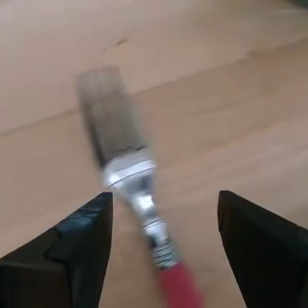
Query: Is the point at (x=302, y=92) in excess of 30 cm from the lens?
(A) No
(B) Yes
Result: (A)
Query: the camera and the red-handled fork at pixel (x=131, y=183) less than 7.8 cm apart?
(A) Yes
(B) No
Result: (B)
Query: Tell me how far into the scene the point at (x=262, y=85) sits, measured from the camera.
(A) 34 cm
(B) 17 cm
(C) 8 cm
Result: (B)
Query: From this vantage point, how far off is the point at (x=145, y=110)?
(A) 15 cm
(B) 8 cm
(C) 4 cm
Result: (A)
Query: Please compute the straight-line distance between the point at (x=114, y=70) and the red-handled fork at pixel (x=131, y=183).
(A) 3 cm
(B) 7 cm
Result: (B)
